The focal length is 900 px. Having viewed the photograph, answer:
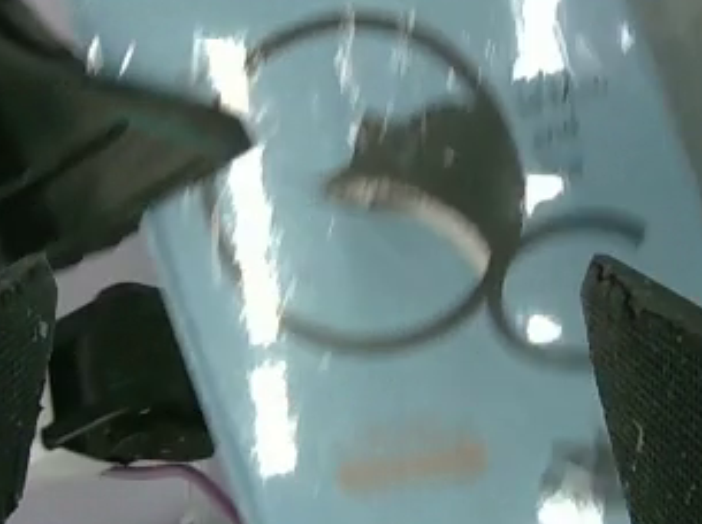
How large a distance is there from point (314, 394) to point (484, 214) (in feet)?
0.226

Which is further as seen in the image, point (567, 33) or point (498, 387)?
point (498, 387)

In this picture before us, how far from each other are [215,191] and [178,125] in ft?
0.070

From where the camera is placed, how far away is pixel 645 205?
214 mm

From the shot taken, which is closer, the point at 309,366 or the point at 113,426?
the point at 309,366

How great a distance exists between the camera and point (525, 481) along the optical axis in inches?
9.37

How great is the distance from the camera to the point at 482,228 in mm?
227

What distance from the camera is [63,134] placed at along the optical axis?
24.6 cm

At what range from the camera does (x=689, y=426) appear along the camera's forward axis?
0.110 metres

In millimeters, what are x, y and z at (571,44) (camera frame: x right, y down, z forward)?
(52, -52, 210)

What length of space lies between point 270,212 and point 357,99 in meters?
0.039

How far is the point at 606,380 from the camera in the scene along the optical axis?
0.142 meters

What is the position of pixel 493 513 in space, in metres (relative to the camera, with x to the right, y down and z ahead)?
(0.037, 0.064, 0.242)

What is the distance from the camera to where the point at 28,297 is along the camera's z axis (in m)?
0.138

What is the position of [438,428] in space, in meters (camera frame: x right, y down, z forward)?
(0.023, 0.043, 0.242)

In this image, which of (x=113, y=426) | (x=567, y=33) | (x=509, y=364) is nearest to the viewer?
(x=567, y=33)

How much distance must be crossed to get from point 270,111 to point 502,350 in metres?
0.086

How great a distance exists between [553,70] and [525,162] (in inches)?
0.92

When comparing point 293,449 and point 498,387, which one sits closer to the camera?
point 498,387

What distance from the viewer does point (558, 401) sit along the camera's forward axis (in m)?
0.231

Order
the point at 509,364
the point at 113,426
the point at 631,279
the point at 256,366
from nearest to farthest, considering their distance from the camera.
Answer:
the point at 631,279 < the point at 509,364 < the point at 256,366 < the point at 113,426

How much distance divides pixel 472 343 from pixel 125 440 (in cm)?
26.4

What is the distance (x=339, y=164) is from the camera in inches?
9.24
